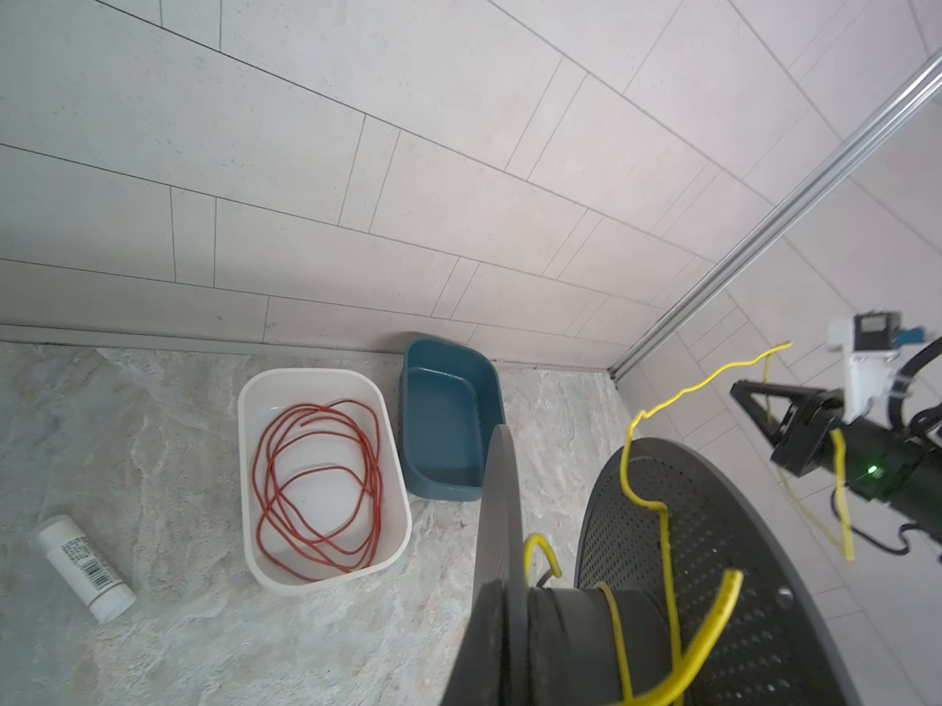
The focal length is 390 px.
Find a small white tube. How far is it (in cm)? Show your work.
Position in the image: (87, 567)
Endpoints: (45, 521), (121, 613)
Apparent span = sqrt((121 - 45)^2 + (613 - 521)^2) = 119 px
Physical span: about 10.0 cm
Depth = focal length * physical span / apparent span = 390 * 10.0 / 119 = 32.8 cm
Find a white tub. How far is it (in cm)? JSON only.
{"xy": [313, 375], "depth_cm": 50.9}
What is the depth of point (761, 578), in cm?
9.2
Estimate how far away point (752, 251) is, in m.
0.786
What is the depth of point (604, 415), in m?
0.882
